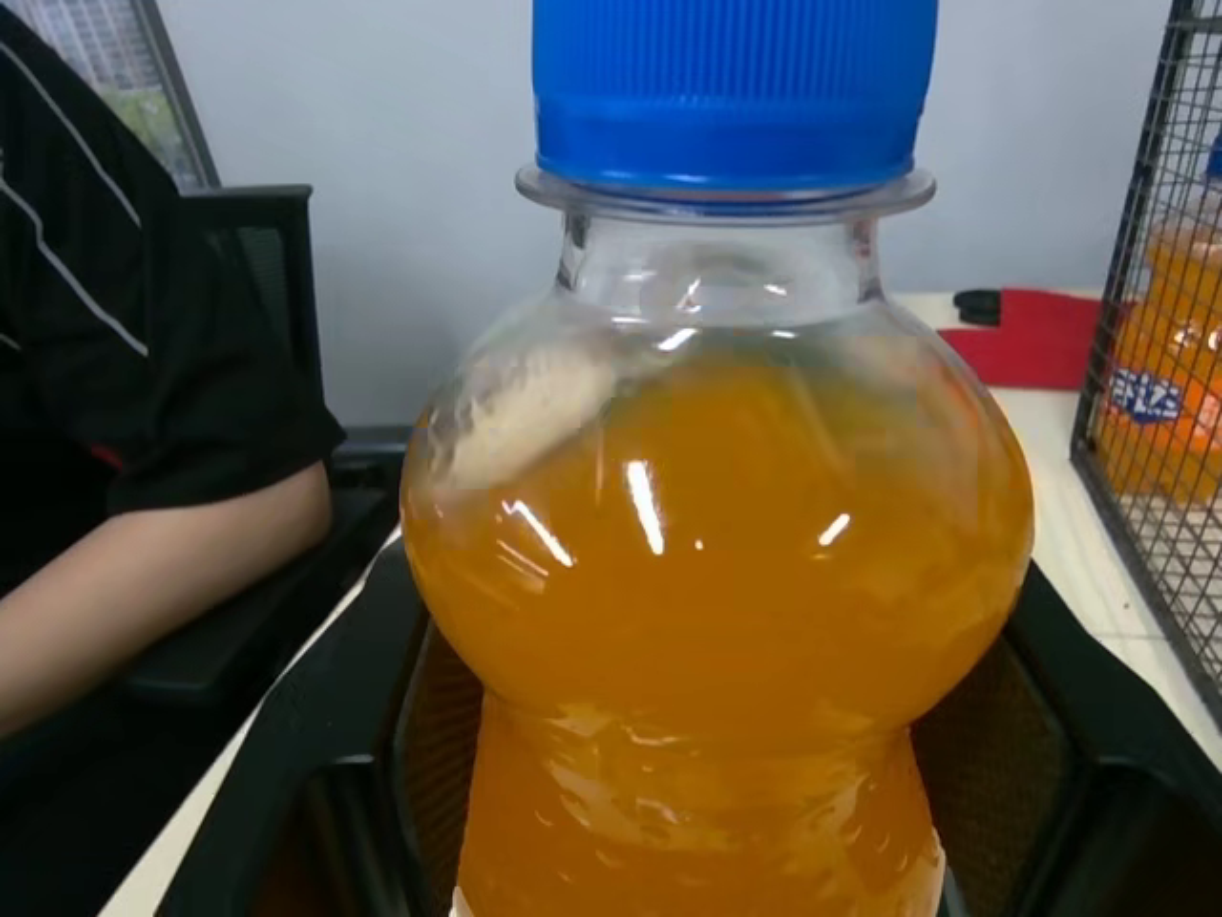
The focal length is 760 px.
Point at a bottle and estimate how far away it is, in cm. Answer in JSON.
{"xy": [711, 715], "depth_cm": 6.1}
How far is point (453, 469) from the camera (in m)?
0.06
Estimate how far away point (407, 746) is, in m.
0.06
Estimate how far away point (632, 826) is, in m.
0.07
